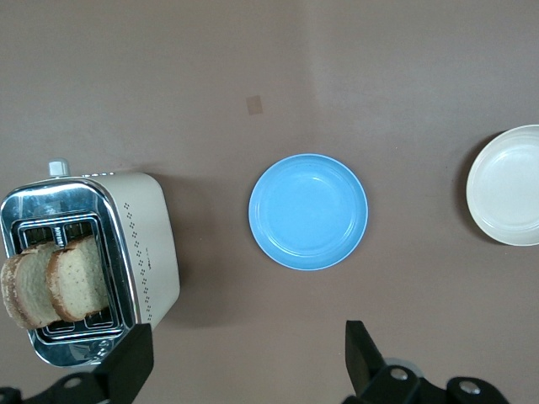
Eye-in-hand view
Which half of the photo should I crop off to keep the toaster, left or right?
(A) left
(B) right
B

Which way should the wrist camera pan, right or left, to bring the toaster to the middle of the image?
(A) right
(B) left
B

